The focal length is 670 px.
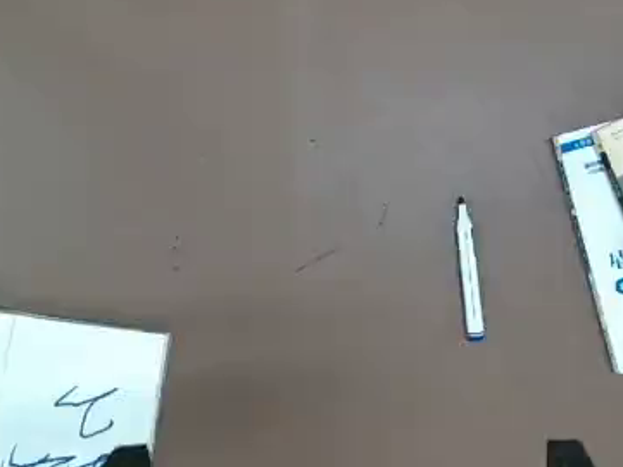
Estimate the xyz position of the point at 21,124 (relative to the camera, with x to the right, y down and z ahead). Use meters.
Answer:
(-0.265, -0.101, 0.647)

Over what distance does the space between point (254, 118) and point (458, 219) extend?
0.215 m

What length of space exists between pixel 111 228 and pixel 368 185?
0.242 metres

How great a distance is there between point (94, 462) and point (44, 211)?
237 mm

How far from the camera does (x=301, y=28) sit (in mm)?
630

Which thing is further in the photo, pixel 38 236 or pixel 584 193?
pixel 38 236

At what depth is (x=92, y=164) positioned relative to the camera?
25.39 inches

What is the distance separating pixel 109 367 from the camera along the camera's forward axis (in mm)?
643

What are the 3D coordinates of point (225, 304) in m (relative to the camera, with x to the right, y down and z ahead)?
(-0.079, 0.066, 0.644)

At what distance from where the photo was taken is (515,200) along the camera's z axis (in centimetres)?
62.6

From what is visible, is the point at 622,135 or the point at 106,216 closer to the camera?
the point at 622,135

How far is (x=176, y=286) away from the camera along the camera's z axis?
645 millimetres

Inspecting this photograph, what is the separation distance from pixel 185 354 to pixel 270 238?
0.134 m

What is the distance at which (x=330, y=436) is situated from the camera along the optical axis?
25.35 inches

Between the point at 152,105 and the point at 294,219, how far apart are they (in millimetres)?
169

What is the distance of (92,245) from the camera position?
2.126 feet

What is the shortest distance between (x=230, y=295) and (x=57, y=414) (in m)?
0.189

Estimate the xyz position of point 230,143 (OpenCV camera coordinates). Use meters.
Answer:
(-0.075, -0.085, 0.638)

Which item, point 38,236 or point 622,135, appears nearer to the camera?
point 622,135

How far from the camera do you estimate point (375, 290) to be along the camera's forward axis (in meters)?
0.636

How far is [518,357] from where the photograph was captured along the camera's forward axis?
63.2 cm
